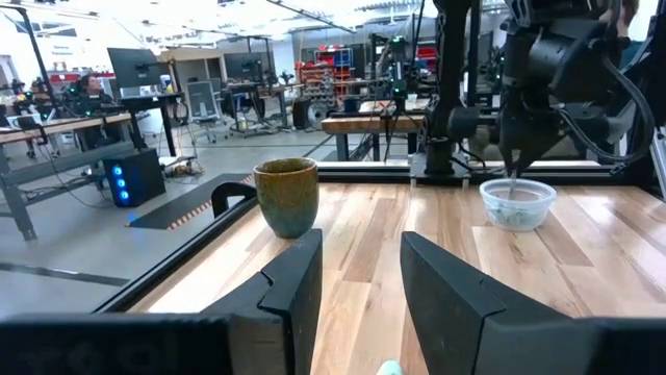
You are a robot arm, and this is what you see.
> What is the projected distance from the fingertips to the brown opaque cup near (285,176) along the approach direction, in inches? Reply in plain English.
14.9 inches along the approach axis.
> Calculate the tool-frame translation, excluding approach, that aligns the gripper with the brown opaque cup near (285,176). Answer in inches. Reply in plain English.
It's 3.4 inches left and 3.8 inches down.
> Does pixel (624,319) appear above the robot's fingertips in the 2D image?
No.
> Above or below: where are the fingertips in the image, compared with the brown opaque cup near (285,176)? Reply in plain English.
In the image, the fingertips are below the brown opaque cup near (285,176).
